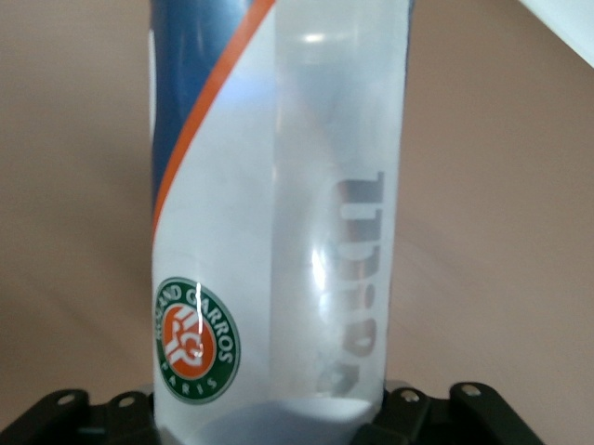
<question>Camera-to-tennis can at (278, 213) range? Answer in a sentence.</question>
<answer>In this image, the depth of the tennis can at (278, 213) is roughly 8.6cm.</answer>
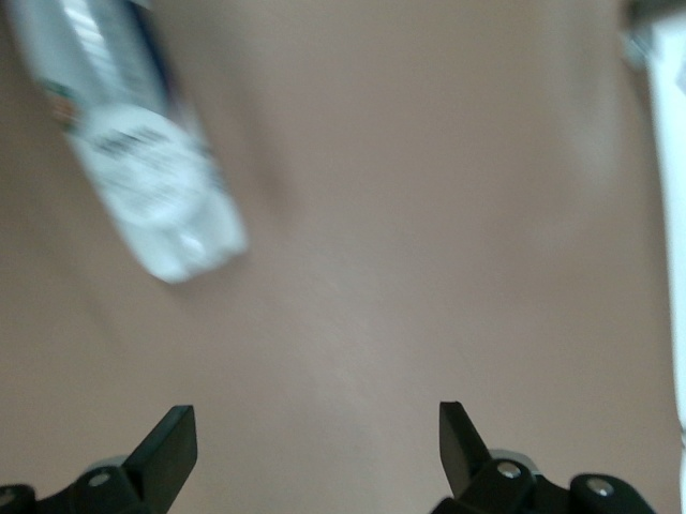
<question>Camera-to-point (256, 136) range? Answer in a sentence.</question>
<answer>In this image, the depth of point (256, 136) is roughly 31.5cm.</answer>
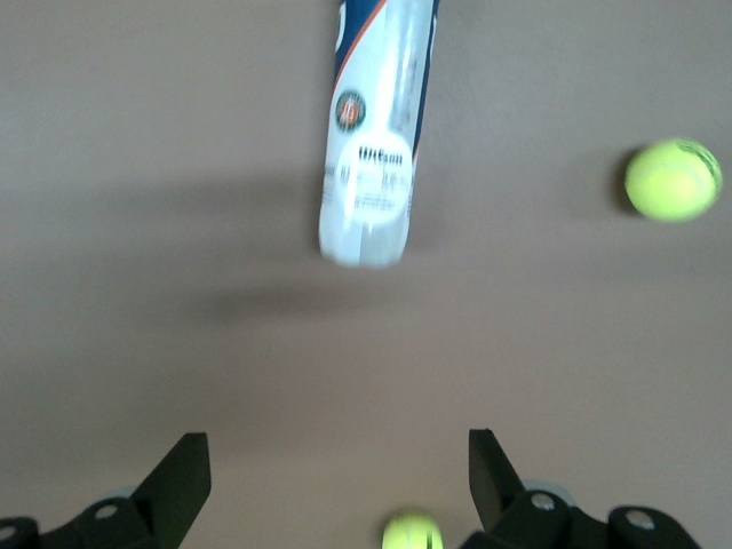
<question>Camera-to-can at (378, 149) range? Answer in a sentence.</question>
<answer>In this image, the depth of the can at (378, 149) is roughly 32.5cm.</answer>
